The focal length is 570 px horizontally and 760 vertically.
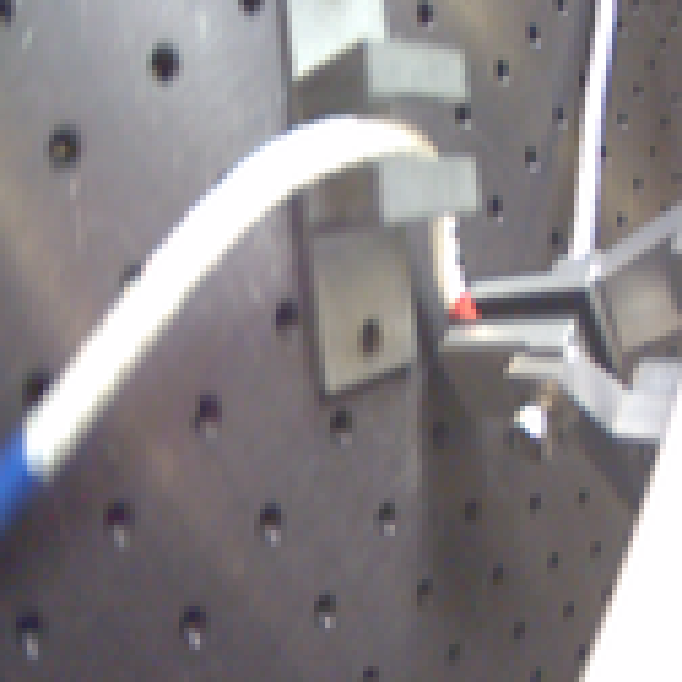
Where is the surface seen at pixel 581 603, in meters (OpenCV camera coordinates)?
(0.100, 0.082, 0.214)

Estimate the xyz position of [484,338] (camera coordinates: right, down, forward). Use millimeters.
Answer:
(31, 0, 121)

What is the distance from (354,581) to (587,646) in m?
0.143

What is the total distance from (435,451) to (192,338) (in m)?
0.074

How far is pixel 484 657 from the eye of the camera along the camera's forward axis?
174 millimetres

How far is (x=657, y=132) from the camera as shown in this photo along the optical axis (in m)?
0.251

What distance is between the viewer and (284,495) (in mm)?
126

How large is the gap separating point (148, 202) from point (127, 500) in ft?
0.144

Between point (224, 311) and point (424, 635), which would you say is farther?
point (424, 635)

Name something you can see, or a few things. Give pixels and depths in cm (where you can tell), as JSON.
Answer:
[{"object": "cable", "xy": [170, 273]}, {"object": "fixture", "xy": [359, 278], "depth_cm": 13.3}]

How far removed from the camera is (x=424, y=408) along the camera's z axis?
0.499 feet

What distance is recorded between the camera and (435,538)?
0.513 ft

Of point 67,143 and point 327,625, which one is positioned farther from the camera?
point 327,625

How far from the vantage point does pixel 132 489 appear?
10.5 cm

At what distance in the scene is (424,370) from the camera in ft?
0.497

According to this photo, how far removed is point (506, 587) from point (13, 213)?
165 mm

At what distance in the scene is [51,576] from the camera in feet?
0.311
